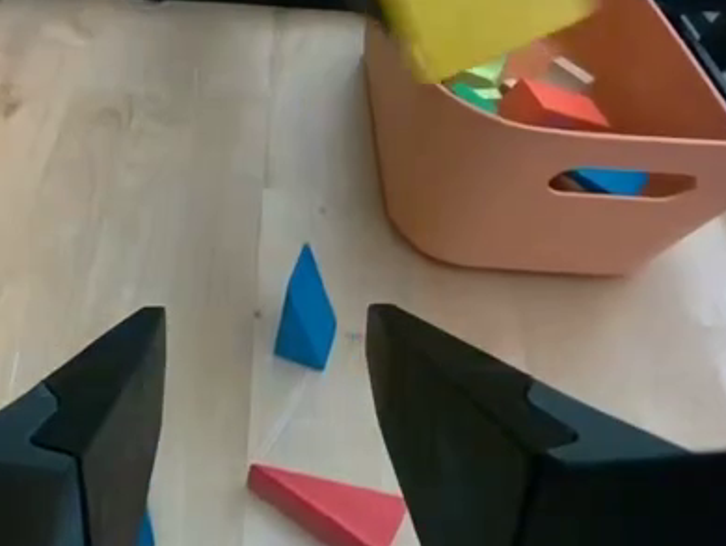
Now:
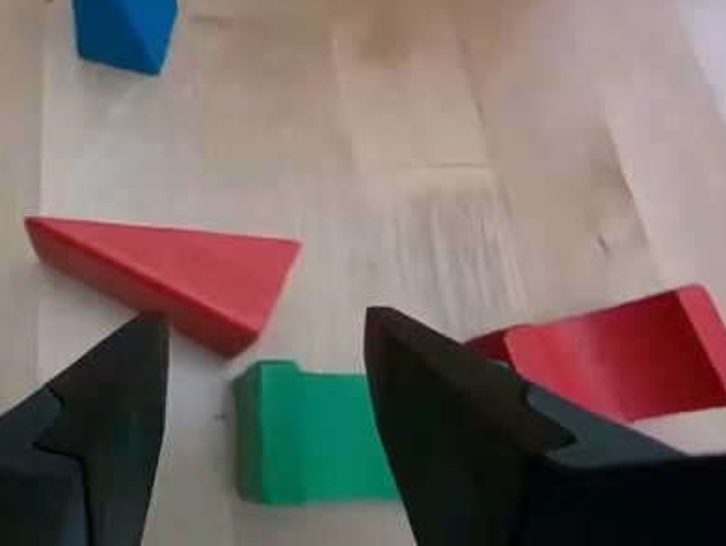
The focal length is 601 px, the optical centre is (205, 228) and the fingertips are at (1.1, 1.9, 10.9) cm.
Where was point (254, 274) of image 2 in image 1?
[380, 517]
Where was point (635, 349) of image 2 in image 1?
out of view
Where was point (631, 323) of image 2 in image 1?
out of view
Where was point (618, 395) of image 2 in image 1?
out of view
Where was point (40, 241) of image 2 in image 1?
[254, 479]
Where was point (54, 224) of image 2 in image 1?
[265, 469]
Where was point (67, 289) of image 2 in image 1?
[262, 508]
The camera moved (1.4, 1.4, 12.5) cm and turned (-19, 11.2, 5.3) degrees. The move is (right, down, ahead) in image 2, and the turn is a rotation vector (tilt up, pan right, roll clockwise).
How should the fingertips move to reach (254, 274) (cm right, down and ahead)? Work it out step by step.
Match in image 1: (380, 517)
Lens distortion: small
Corrected for the turn = (380, 517) rotated by (19, -11.2, -5.3) degrees = (261, 282)
Parallax in y = 282 - 274 = 8 px, too small to triangulate
Depth ≈ 13.8 cm
Right of the camera = (x - centre x) · depth / focal length = (254 - 205) · 13.8 / 601 = 1.1 cm
Down from the camera = (y - centre y) · depth / focal length = (274 - 228) · 13.8 / 601 = 1.1 cm
From the fingertips = (right, down, depth) - fingertips = (1.1, 1.1, 13.8) - (1.1, 1.9, 10.9) = (0.0, -0.8, 2.9) cm
Between the fingers? no
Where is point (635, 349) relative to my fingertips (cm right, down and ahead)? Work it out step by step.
Match in image 1: out of view, so can't triangulate
Depth ≈ 15.5 cm
Right of the camera = (x - centre x) · depth / focal length = (635 - 205) · 15.5 / 601 = 11.1 cm
Down from the camera = (y - centre y) · depth / focal length = (349 - 228) · 15.5 / 601 = 3.1 cm
From the fingertips = (right, down, depth) - fingertips = (11.1, 3.1, 15.5) - (1.1, 1.9, 10.9) = (10.0, 1.2, 4.6) cm
Between the fingers? no
